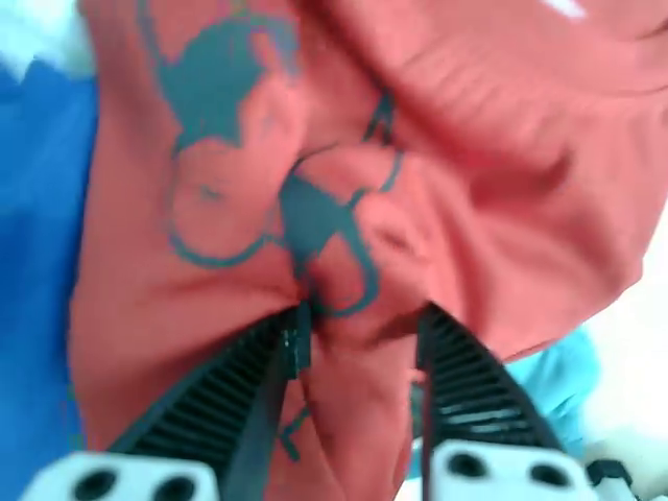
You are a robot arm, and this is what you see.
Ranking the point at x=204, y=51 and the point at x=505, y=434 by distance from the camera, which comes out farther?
The point at x=204, y=51
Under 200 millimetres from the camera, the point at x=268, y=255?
Yes
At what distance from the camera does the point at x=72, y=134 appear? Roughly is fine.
135 millimetres
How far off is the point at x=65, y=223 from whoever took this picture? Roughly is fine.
139 millimetres
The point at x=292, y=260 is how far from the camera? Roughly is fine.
129 millimetres
